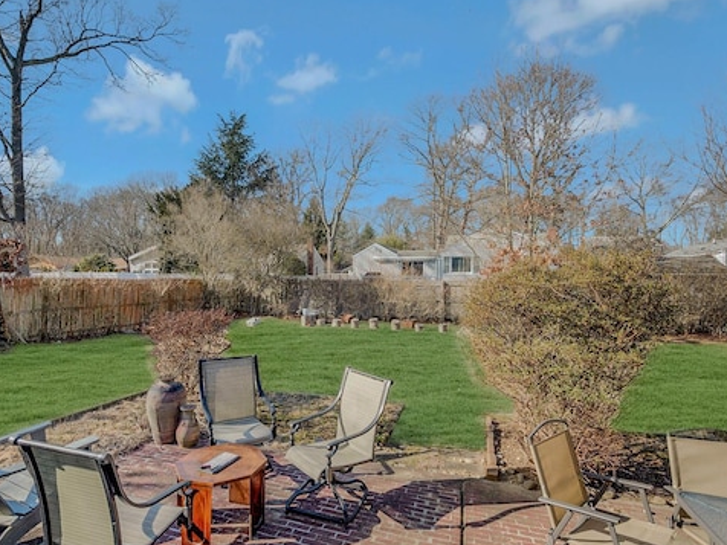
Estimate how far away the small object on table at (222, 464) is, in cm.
348.8
